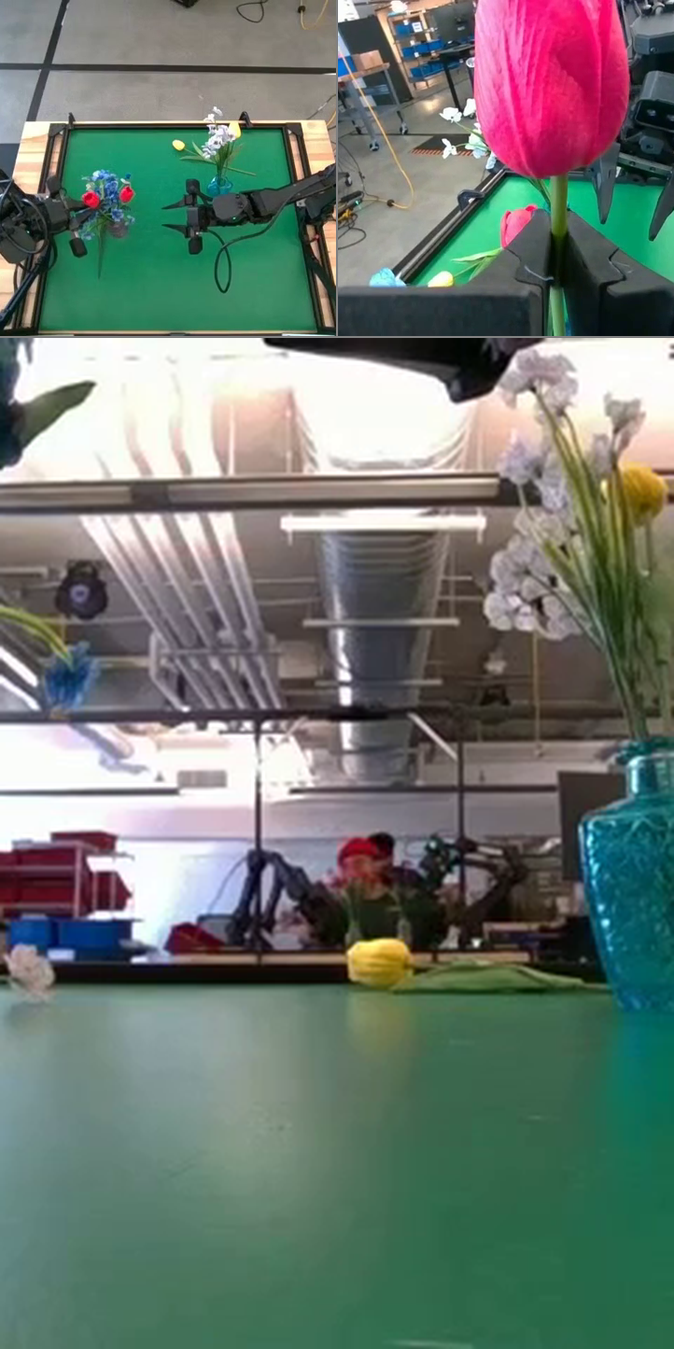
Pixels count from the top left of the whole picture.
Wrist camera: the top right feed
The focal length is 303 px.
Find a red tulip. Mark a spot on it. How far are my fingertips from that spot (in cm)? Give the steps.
Where the fingertips would meet: at (553, 223), depth ≈ 11.0 cm
Red tulip: at (551, 84), depth ≈ 7.3 cm
Ahead = object depth − fingertip depth = 7.3 − 11.0 = -3.7 cm
Right of the fingertips ≈ -0.4 cm
Down from the fingertips ≈ -4.0 cm
Distance = √(ahead² + right² + down²) = √((-3.7)² + (-0.4)² + (-4.0)²) = 5.5 cm
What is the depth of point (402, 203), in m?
2.705
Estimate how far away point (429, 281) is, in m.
0.602
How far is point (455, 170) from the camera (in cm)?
309.8
